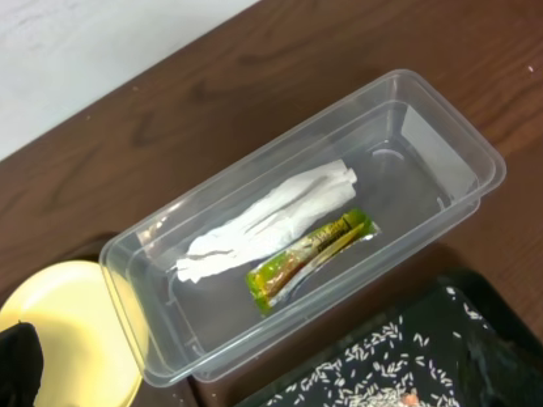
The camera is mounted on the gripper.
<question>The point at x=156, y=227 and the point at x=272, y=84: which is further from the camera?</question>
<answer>The point at x=272, y=84.</answer>
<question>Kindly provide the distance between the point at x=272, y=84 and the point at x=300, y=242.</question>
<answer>21.1 cm.</answer>
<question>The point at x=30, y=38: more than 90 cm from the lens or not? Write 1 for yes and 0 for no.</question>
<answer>0</answer>
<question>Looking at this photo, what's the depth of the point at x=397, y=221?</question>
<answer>42.3 cm.</answer>
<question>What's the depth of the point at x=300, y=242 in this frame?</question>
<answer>41.2 cm.</answer>
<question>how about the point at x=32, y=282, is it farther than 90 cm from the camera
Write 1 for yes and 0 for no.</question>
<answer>0</answer>
